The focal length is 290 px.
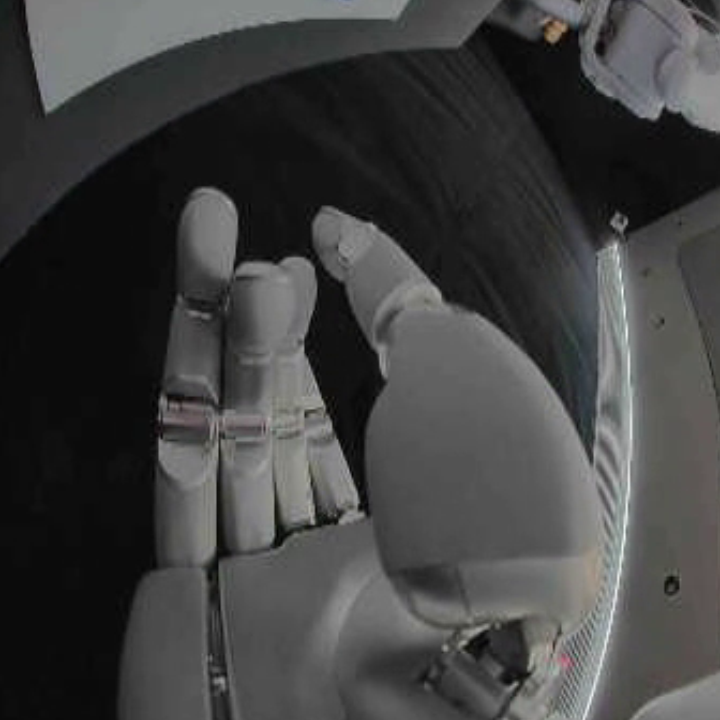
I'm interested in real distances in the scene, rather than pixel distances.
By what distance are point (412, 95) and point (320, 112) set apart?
0.513 m

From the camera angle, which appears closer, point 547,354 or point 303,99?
point 303,99

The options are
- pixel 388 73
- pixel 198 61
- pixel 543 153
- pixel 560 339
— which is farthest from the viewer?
pixel 543 153

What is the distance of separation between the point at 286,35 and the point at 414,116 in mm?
937

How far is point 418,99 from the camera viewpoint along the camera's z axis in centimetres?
98.9

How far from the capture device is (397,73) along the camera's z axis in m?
0.952

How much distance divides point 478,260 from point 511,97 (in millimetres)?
1749

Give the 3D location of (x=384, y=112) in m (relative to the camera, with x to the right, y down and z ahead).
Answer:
(0.083, -0.679, 0.852)

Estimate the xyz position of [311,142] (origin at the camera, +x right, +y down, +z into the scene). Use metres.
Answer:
(-0.127, -0.456, 0.671)

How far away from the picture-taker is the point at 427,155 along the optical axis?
92.5cm

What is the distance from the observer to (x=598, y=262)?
85.65 inches

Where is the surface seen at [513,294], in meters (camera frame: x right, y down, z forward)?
(0.608, -0.206, 1.044)

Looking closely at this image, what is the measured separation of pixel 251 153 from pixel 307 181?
14.5cm

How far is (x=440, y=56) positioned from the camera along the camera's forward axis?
1.218 meters

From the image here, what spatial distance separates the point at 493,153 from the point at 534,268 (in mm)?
529

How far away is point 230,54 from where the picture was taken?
0.561ft

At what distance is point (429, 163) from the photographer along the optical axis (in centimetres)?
92.1

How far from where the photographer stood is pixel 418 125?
3.088 ft

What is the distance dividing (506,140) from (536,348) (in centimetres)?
108.8

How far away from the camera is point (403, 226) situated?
2.578 feet

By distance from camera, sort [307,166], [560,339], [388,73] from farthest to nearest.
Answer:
[560,339] > [388,73] > [307,166]

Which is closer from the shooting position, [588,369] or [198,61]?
[198,61]
